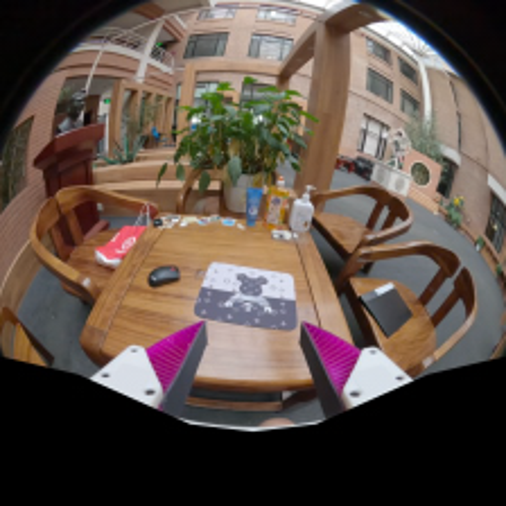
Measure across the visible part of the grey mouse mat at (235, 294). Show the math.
Physical size: about 24.7 cm
Edge pixels: (202, 289), (293, 304)
Apparent size = sqrt((293 - 202)^2 + (304 - 289)^2) = 92 px
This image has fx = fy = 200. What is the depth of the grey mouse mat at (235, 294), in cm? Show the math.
Depth = focal length * physical size / apparent size = 200 * 24.7 / 92 = 53.7 cm
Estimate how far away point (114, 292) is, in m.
0.439
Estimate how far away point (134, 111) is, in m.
3.892
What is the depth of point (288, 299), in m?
0.519
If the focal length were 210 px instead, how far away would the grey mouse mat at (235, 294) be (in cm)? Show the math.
Depth = focal length * physical size / apparent size = 210 * 24.7 / 92 = 56.4 cm
